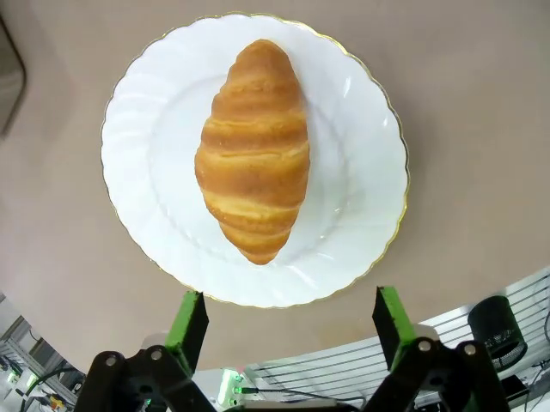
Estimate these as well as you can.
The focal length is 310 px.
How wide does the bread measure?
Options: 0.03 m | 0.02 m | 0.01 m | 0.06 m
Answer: 0.06 m
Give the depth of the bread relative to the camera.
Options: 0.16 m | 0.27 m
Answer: 0.16 m
